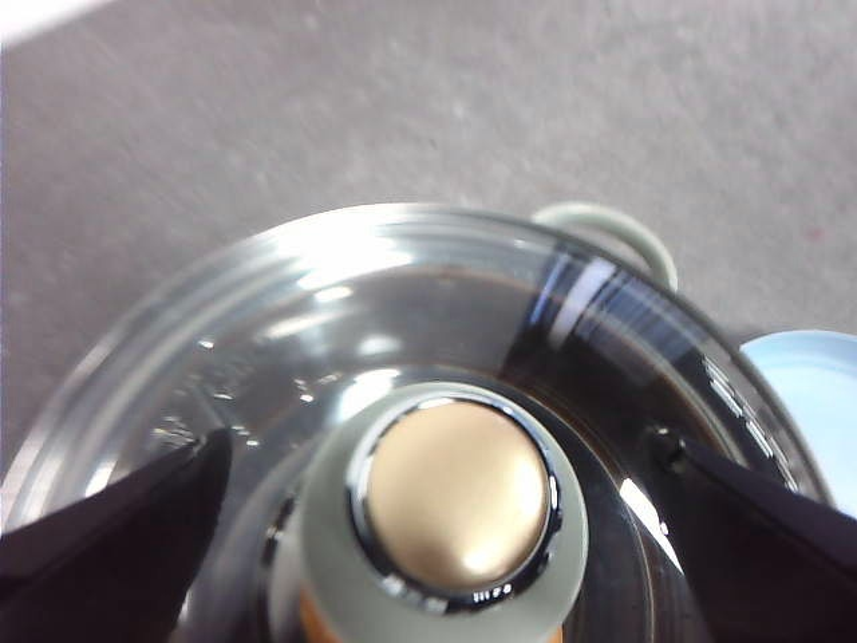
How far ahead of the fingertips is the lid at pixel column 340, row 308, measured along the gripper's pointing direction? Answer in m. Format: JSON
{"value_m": 0.106}
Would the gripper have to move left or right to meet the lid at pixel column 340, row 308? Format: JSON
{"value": "left"}
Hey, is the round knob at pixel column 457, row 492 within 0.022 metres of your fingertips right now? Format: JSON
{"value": true}
